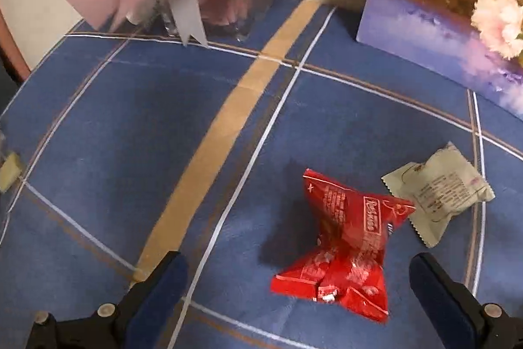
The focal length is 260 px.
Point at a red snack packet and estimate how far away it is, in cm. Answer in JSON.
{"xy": [342, 272], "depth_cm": 12.9}
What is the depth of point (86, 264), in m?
0.149
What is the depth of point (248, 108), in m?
0.220
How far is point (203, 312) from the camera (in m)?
0.148
